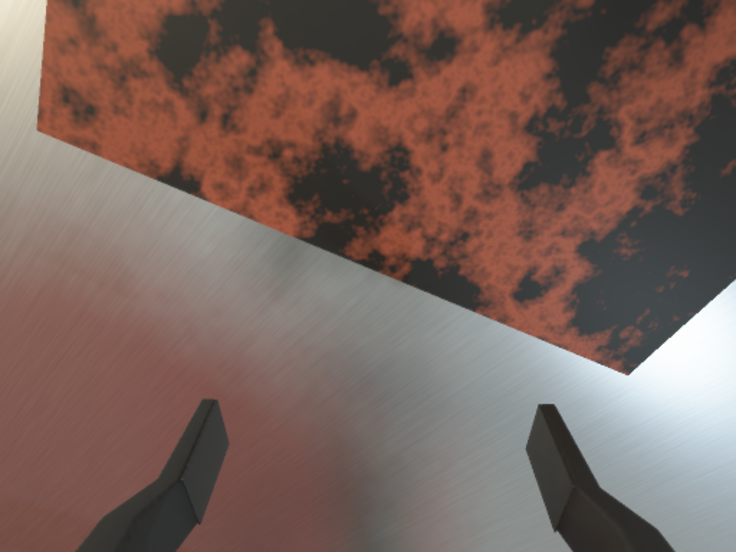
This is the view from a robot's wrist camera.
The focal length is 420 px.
Q: If I want the fingers aimed exactly at the spot at pixel x=370, y=79, how do I shift them without going forward?
A: 0.3 cm left / 9.6 cm up
Q: If I want the fingers aimed exactly at the spot at pixel x=104, y=496, how do I shift them without going forward?
A: 14.6 cm left / 11.0 cm down
Q: If I want the fingers aimed exactly at the spot at pixel x=160, y=42, how do I shift them without going forward?
A: 6.0 cm left / 10.5 cm up
Q: would 2.6 cm of forward travel leave the gripper short of the spot at pixel x=104, y=496
A: yes
Q: Teleop check — nudging the hand 2 cm forward, would it still be short of the spot at pixel x=160, y=42?
A: yes
